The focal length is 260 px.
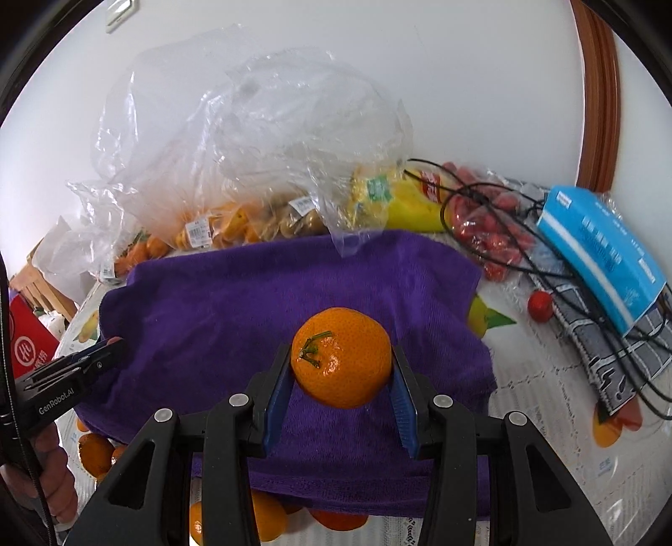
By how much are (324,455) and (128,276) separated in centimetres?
30.1

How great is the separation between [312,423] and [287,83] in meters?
0.24

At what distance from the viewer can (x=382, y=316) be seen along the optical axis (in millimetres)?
199

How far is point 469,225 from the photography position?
22.7cm

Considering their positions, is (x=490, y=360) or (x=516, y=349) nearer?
(x=490, y=360)

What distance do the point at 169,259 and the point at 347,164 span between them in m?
0.23

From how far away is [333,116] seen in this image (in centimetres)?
19.0

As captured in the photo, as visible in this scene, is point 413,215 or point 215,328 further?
point 413,215

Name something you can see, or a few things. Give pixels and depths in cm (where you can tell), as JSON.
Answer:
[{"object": "loose red fruit", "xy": [541, 306], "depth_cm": 16.7}, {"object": "orange mandarin", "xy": [342, 363], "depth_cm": 9.0}, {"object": "blue box", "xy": [600, 260]}]

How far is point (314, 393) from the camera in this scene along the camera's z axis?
0.306 feet

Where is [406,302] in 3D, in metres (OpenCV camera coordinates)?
(0.049, 0.013, 0.191)

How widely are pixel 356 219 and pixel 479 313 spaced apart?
0.14 metres

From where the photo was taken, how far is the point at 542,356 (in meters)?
0.15

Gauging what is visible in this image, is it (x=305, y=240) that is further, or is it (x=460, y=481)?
(x=305, y=240)

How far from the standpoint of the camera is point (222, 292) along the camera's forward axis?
25.2 cm

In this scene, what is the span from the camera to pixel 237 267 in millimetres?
255

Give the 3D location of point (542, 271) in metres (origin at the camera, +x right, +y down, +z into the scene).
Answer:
(0.176, -0.012, 0.176)

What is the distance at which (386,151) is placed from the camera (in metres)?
0.18
